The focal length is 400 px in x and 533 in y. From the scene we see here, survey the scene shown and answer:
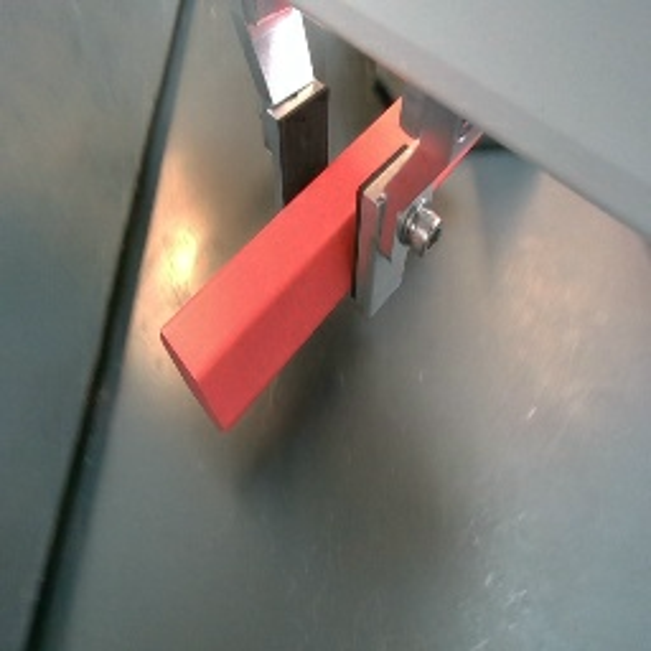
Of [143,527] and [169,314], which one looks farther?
[169,314]

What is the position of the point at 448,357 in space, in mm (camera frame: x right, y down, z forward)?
(55, 10, 166)

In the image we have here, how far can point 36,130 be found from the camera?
0.555 feet

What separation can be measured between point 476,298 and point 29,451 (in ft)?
0.59

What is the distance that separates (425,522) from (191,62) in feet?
0.83

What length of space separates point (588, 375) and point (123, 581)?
0.607 ft

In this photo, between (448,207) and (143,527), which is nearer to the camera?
(143,527)

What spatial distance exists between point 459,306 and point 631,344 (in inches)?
2.84

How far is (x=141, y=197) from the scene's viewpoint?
20.9cm

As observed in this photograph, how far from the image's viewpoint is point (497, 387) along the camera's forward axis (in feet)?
0.52

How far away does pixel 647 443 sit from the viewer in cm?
14.8

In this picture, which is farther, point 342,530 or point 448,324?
point 448,324

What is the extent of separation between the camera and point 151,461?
14.9 cm

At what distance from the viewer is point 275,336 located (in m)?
0.13

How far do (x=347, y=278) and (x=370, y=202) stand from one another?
36mm

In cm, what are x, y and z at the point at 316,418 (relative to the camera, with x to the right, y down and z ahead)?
(-0.1, 2.7, 15.5)

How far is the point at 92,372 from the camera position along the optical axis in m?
0.15

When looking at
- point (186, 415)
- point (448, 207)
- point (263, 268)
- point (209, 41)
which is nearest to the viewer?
point (263, 268)

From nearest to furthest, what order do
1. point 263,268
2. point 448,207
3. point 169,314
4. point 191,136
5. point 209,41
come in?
1. point 263,268
2. point 169,314
3. point 448,207
4. point 191,136
5. point 209,41

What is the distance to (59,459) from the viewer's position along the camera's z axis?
13.6 cm

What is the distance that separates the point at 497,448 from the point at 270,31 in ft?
0.46

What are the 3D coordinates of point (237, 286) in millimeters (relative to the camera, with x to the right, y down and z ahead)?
(-26, -9, 127)

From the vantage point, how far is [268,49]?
0.14 metres
